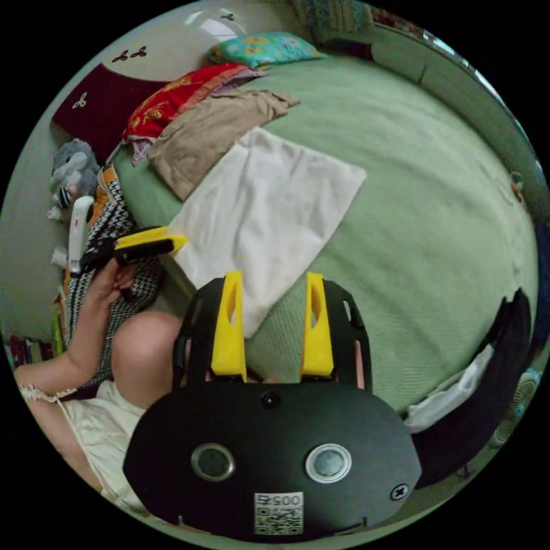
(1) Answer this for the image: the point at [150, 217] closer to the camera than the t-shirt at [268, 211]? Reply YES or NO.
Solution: NO
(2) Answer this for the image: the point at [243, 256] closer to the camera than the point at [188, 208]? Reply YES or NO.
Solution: YES
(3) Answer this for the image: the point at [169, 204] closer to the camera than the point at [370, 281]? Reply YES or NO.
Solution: NO
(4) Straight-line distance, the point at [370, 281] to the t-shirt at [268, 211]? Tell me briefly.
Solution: Going straight from the point at [370, 281] to the t-shirt at [268, 211] covers 21.6 centimetres.
